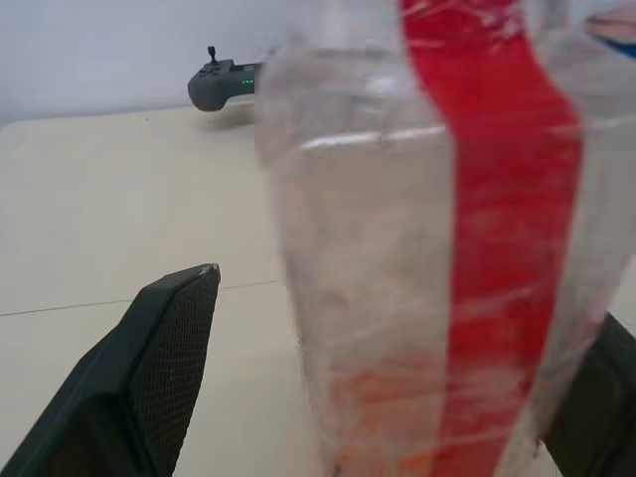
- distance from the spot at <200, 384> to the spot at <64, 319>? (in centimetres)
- Around 17 centimetres
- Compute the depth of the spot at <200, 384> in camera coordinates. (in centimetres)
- Around 8 centimetres
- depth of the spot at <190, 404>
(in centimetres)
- Around 8 centimetres
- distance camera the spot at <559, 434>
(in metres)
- Around 0.07 metres
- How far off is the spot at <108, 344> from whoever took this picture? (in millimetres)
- Around 63 millimetres
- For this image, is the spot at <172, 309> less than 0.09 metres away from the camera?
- Yes
